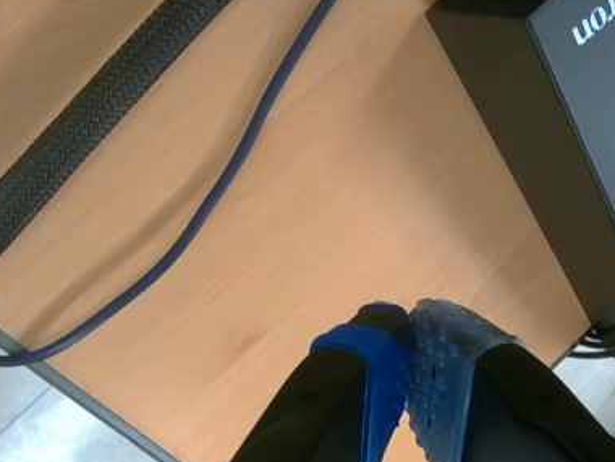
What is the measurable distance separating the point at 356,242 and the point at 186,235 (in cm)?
8.4

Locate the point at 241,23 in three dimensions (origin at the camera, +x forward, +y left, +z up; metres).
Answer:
(0.271, 0.026, 0.083)

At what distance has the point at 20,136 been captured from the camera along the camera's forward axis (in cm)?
26.0

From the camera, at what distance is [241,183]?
292 mm

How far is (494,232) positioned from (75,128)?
0.22 metres

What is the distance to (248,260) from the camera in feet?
1.00

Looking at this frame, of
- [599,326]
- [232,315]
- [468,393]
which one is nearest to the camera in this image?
[468,393]

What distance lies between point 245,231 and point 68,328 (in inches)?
3.55

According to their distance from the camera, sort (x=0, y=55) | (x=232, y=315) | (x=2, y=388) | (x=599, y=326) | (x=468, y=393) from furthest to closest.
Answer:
1. (x=2, y=388)
2. (x=599, y=326)
3. (x=232, y=315)
4. (x=0, y=55)
5. (x=468, y=393)

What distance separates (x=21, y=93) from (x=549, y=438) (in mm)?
240

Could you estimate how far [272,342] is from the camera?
0.32 metres

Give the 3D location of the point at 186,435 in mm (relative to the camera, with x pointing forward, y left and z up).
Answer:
(326, 63, -106)

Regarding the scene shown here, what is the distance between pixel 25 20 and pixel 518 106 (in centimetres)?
19.6

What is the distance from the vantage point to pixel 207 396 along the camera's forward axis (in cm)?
32.2

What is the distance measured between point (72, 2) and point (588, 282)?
282mm

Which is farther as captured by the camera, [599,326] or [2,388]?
[2,388]

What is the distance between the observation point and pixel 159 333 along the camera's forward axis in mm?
303

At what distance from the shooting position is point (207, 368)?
1.042ft

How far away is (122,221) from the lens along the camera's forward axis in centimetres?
28.1

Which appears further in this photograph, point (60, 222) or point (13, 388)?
point (13, 388)

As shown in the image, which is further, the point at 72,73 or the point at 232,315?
the point at 232,315

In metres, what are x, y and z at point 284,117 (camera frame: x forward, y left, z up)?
(0.289, 0.010, 0.049)

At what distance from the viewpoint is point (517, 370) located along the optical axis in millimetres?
93
